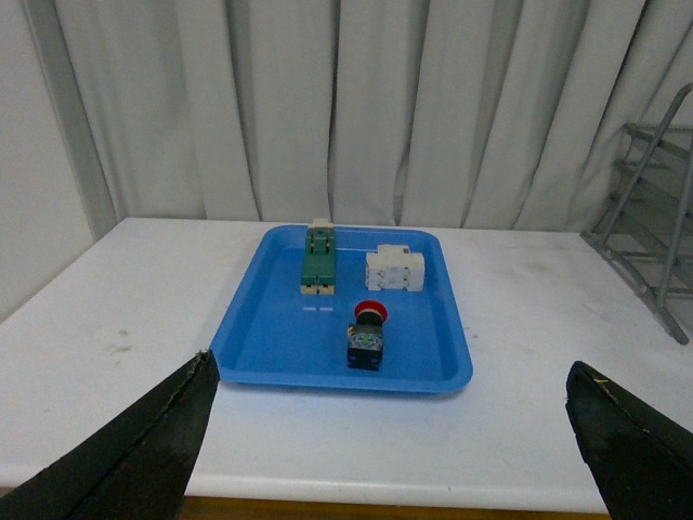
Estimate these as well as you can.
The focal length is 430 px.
Question: Right or left: which way to slide the gripper toward the blue tray seen at <279, 336>?
Answer: left

Question: In this picture, how far from the camera is the blue tray seen at <279, 336> (cm)?
Answer: 49.7

